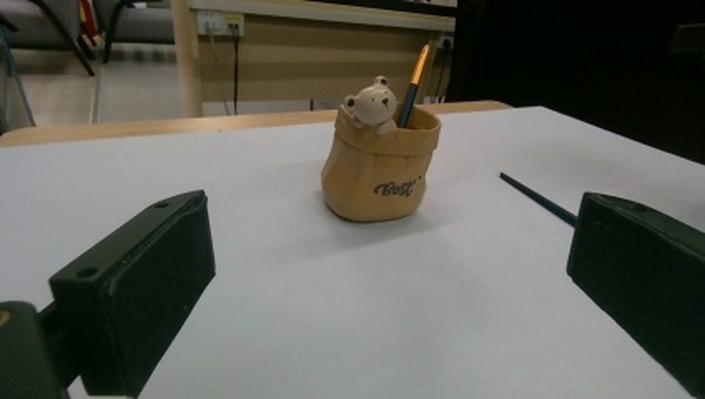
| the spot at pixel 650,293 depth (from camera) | 7.2 centimeters |
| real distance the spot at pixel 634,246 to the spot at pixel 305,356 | 14.6 centimeters |
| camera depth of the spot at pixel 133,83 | 268.7 centimeters |
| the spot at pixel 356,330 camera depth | 19.3 centimeters |
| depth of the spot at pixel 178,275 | 7.7 centimeters |
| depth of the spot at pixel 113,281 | 5.7 centimeters |
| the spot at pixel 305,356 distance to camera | 17.6 centimeters |
